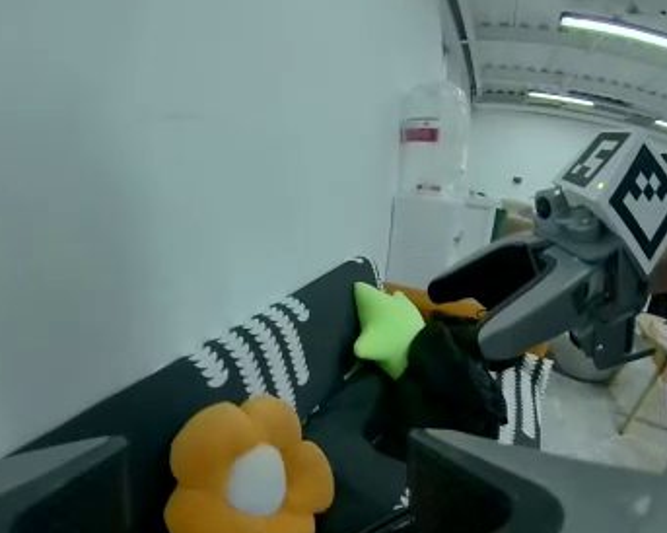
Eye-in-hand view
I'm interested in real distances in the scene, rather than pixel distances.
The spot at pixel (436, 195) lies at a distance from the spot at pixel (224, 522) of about 1318 mm.
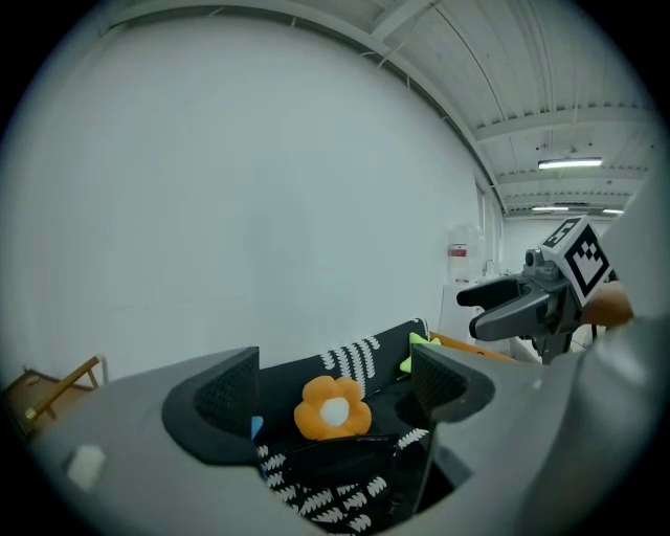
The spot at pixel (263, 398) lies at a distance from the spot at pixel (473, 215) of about 2598 mm.
